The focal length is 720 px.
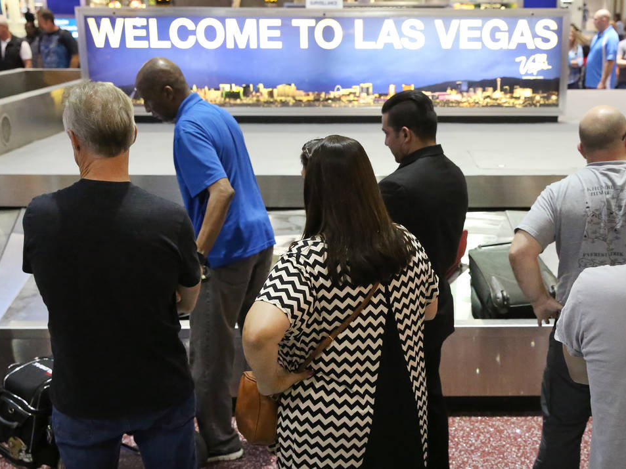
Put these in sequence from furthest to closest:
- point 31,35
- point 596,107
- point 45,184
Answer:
point 31,35 → point 45,184 → point 596,107

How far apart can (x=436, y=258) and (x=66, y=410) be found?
4.10 feet

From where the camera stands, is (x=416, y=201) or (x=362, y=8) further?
(x=362, y=8)

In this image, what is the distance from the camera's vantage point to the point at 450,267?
259 cm

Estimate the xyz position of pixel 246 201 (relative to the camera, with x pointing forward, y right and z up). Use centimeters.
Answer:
(288, -26, 13)

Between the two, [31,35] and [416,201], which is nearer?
[416,201]

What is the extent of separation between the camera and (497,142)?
223 inches

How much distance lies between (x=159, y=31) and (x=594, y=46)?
680cm

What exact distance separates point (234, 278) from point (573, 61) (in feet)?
31.5

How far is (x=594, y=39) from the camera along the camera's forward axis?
34.5 ft

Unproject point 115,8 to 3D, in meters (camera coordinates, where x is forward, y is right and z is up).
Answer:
(6.46, -1.76, 2.02)

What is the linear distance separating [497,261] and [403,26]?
3518 millimetres

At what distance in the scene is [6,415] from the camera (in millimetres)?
2486

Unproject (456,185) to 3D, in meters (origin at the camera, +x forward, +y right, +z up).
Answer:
(2.44, 0.49, 0.17)

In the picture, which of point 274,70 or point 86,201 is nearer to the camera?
point 86,201

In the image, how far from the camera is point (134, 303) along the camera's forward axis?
1756 mm

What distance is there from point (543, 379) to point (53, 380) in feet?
5.27

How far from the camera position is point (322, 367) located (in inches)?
68.1

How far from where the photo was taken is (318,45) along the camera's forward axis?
6.52 m

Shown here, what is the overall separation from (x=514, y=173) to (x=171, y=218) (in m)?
2.96

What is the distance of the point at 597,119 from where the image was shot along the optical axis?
7.53ft

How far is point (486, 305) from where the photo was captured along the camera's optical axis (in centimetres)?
347

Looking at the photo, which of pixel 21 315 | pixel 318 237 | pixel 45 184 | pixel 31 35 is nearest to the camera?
pixel 318 237
